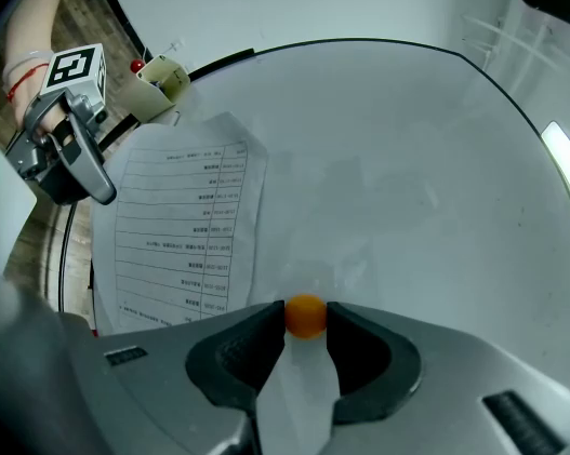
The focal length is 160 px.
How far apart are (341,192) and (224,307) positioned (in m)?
0.13

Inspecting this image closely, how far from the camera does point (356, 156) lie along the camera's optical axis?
0.432 feet

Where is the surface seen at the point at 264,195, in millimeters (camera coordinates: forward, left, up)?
(138, 18, 28)

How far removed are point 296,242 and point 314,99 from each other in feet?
0.59

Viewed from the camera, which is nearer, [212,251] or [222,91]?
[212,251]

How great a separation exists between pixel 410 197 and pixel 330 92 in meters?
0.17

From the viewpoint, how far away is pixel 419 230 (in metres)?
0.10

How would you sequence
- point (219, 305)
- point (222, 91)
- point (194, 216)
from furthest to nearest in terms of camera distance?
point (222, 91)
point (194, 216)
point (219, 305)

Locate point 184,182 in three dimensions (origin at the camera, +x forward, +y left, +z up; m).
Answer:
(0.158, 0.107, 0.047)

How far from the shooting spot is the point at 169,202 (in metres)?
0.15

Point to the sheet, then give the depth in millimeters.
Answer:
(183,229), 142 millimeters

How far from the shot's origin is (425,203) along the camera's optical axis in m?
0.11

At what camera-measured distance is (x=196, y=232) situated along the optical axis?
138mm

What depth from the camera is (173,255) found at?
13.8cm

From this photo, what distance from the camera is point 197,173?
0.16 m

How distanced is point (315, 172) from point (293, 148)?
0.121 ft

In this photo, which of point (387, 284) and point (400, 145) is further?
point (400, 145)

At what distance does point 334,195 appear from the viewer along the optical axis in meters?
0.12
